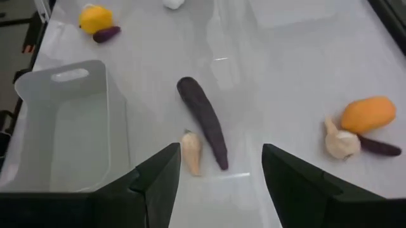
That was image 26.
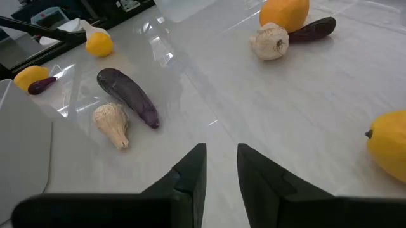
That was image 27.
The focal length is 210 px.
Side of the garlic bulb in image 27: left.
